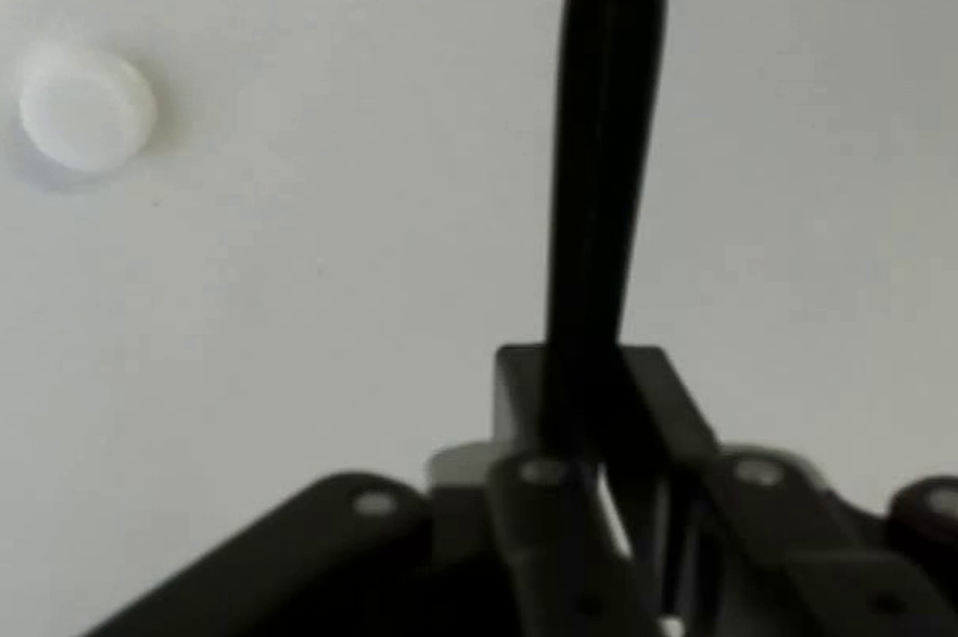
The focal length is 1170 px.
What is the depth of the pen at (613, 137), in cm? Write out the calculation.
Real size ≈ 1.1 cm
Edges: (556, 132), (648, 141)
Apparent size = √((648 − 556)² + (141 − 132)²) = 92 px
Depth = focal length × real size / apparent size = 1170 × 1.1 / 92 = 14.0 cm
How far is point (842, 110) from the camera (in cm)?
24.0
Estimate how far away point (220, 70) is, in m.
0.254
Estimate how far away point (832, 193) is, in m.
0.251
